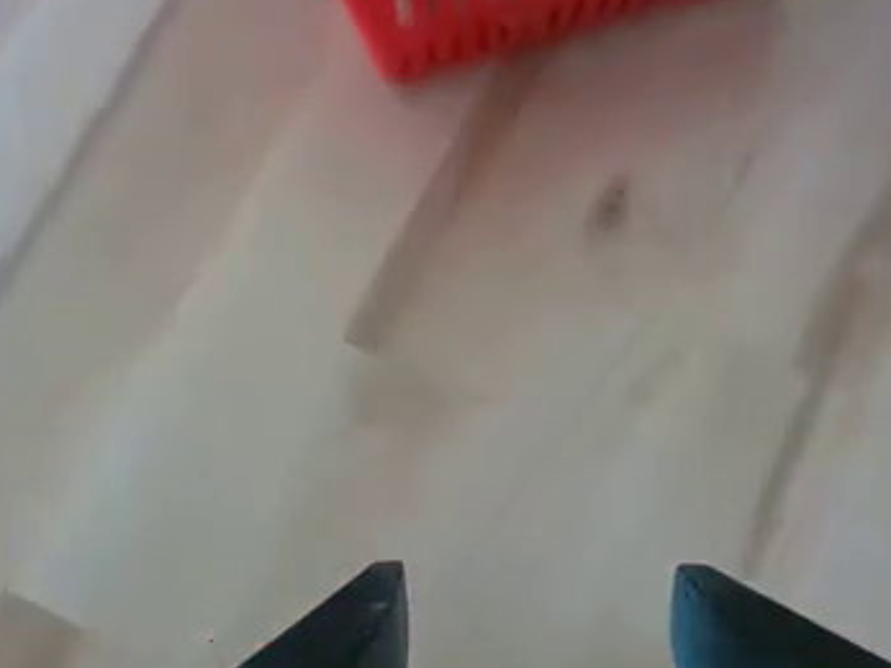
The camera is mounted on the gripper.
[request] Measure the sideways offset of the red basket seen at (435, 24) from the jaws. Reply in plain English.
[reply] The lateral shift required before the jaws line up with the red basket seen at (435, 24) is 19 millimetres left.
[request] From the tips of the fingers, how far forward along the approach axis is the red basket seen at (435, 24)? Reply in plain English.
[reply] Along the tool axis, the red basket seen at (435, 24) sits beyond the tool tip by 136 millimetres.
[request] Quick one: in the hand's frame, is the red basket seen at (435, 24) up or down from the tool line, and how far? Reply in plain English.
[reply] For the arm to point straight at the red basket seen at (435, 24), its up/down shift in gripper coordinates is 86 millimetres up.
